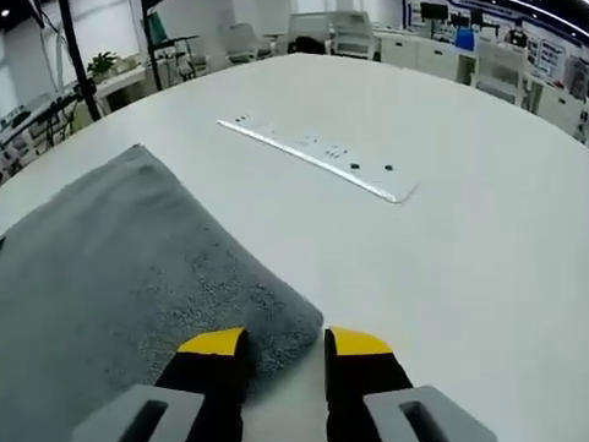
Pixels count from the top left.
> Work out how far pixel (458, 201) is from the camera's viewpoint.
Somewhere near 20.3 cm.
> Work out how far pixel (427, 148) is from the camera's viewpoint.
Somewhere near 27.1 cm.
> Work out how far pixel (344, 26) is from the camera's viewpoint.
Somewhere near 214.5 cm.
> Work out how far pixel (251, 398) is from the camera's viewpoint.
Somewhere near 10.7 cm.
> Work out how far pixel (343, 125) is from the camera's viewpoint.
Somewhere near 32.4 cm.
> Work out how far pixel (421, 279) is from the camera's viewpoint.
Somewhere near 15.2 cm.
